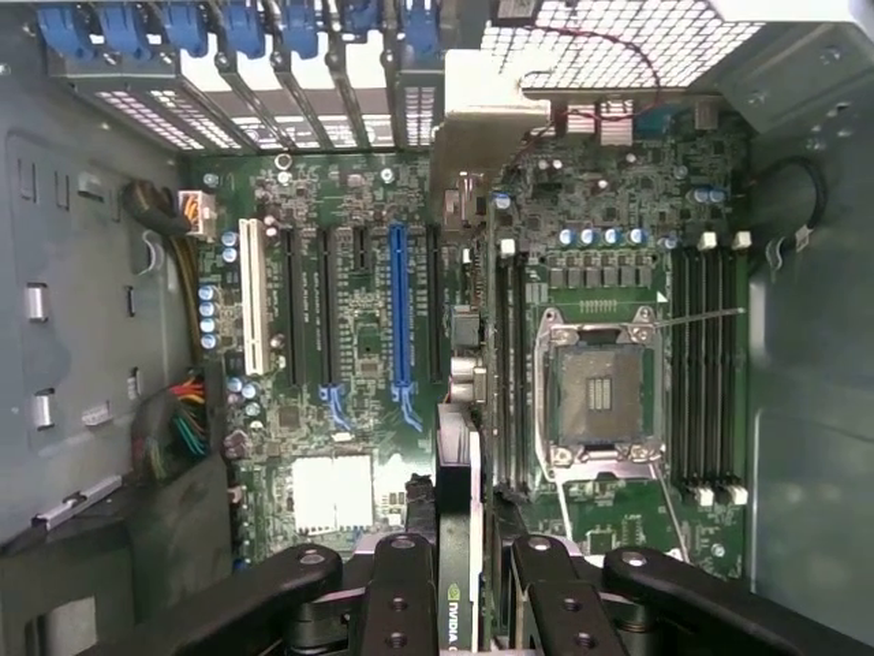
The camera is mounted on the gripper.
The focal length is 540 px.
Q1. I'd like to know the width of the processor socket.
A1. 3.0 inches

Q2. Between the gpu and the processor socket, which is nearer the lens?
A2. the gpu

